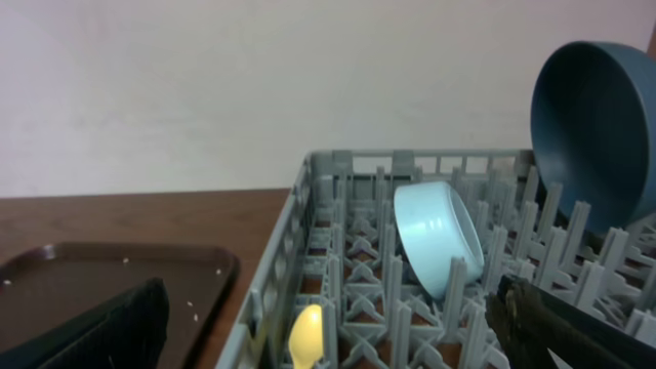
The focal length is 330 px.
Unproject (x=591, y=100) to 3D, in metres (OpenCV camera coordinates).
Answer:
(0.339, -0.104, 0.417)

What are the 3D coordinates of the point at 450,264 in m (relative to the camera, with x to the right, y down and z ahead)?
(0.110, 0.072, 0.291)

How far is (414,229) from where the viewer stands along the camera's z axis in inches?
11.93

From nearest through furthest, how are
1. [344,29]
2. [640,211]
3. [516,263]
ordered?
[640,211]
[516,263]
[344,29]

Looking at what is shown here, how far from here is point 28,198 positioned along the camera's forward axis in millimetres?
640

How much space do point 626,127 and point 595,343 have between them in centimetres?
46.3

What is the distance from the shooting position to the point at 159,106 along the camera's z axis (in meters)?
0.580

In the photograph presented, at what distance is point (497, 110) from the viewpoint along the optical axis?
1.917 ft

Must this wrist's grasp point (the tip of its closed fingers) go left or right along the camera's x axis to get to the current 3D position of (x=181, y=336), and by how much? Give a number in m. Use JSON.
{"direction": "left", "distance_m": 0.141}

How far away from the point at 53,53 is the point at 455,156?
2.219ft

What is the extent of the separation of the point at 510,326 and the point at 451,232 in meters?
0.218

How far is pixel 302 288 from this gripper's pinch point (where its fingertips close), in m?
0.301

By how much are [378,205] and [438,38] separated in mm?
306

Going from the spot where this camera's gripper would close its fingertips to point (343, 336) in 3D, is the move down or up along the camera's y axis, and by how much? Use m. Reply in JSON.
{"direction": "down", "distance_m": 0.109}

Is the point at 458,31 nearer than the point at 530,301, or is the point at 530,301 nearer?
the point at 530,301

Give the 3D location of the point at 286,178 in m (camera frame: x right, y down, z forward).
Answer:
(-0.073, -0.008, 0.634)

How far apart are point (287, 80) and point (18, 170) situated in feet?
1.779

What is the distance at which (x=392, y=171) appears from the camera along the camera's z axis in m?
0.525

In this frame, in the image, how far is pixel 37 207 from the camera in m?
0.602

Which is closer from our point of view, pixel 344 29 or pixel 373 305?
pixel 373 305

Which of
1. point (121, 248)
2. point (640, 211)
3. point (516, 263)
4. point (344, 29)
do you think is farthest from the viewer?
point (344, 29)

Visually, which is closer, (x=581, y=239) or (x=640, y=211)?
(x=640, y=211)

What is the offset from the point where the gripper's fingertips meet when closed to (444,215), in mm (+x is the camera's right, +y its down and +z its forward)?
(108, -5, 205)

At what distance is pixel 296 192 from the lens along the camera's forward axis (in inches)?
16.01

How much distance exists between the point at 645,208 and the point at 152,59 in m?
0.679

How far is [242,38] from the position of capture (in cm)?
54.1

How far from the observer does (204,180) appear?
2.082 feet
